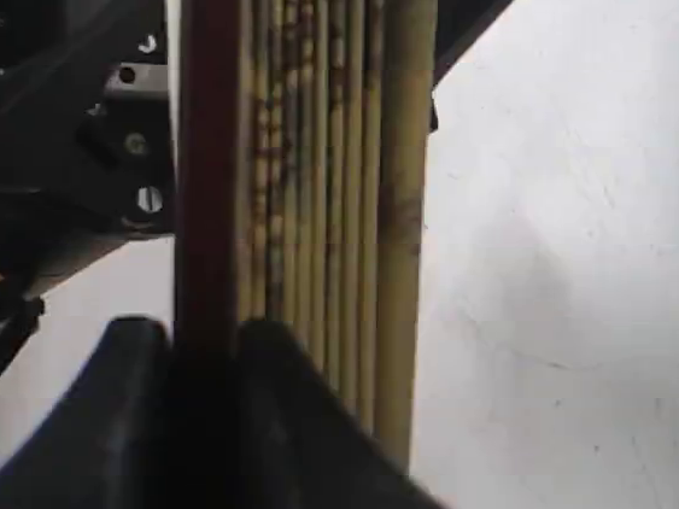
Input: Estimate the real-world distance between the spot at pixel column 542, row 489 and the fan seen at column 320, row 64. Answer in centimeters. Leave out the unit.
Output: 20.0
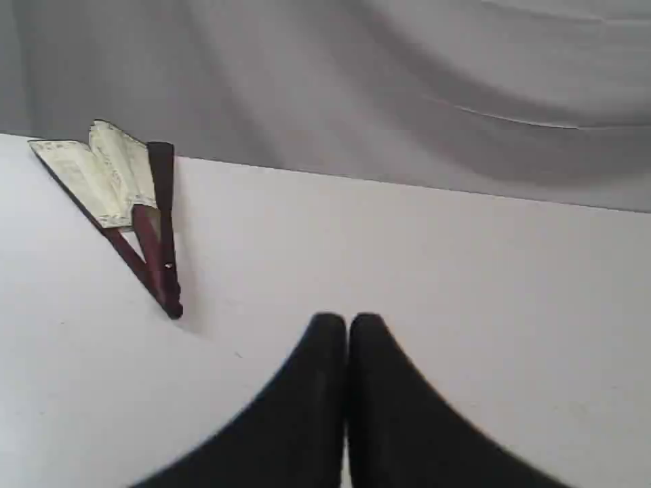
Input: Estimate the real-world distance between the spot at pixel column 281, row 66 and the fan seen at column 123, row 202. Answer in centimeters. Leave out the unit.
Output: 80.9
